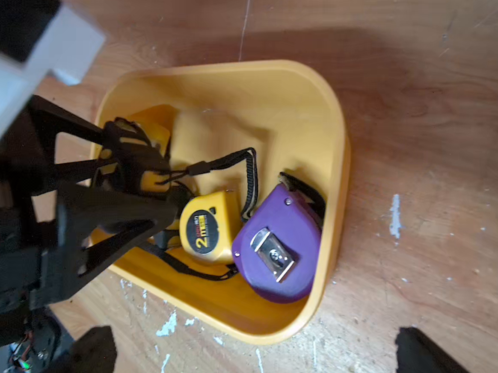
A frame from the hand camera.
How far should the end effector advance along its axis to be level with the black-yellow tape measure seen at <130, 145>? I need it in inches. Leave out the unit. 5.1
Operator question: how far should I jog the arm left/right and up/down to center on the black-yellow tape measure seen at <130, 145>? I need it in inches. 3.7 to the left, 0.7 up
